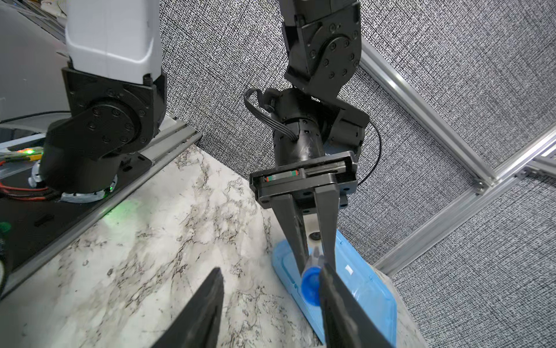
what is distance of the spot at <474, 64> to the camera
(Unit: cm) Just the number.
45.5
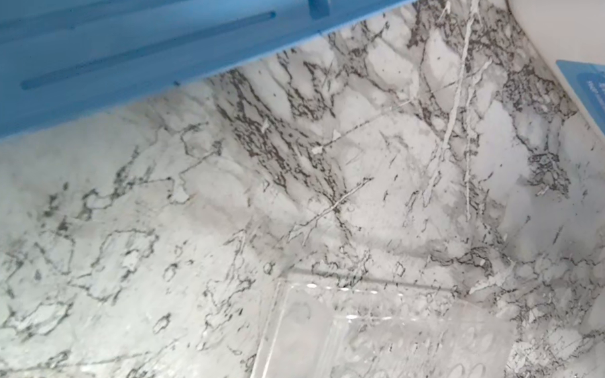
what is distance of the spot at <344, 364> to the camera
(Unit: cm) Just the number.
20.3
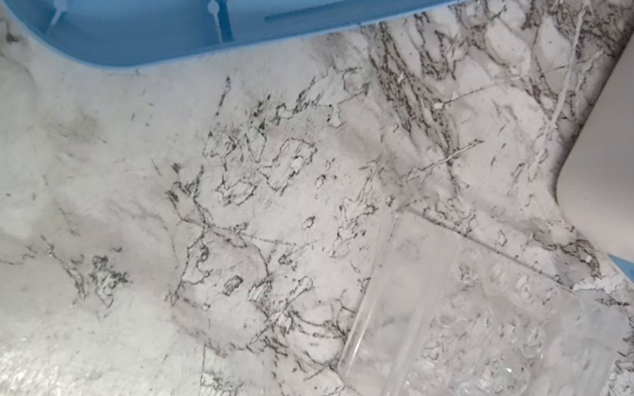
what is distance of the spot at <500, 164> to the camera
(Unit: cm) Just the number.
26.1
